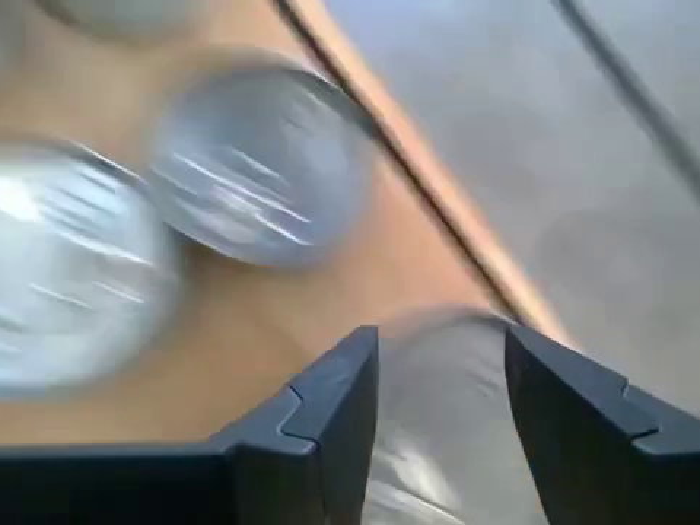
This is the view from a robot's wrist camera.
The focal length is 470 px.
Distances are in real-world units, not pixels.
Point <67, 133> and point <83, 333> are 82 millimetres apart.
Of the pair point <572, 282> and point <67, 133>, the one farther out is point <572, 282>.
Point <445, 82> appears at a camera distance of 1323 millimetres.
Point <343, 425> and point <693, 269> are 1667 millimetres apart.
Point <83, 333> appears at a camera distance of 191 millimetres.
